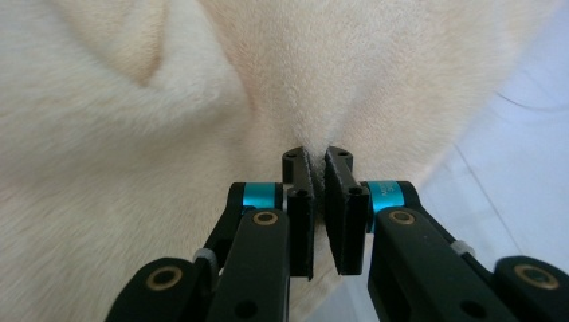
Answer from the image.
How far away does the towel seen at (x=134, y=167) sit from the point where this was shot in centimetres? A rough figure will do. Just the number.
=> 11
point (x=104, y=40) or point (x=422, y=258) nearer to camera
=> point (x=422, y=258)
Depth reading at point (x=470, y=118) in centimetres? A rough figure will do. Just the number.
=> 13
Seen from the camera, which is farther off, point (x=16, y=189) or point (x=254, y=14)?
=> point (x=254, y=14)
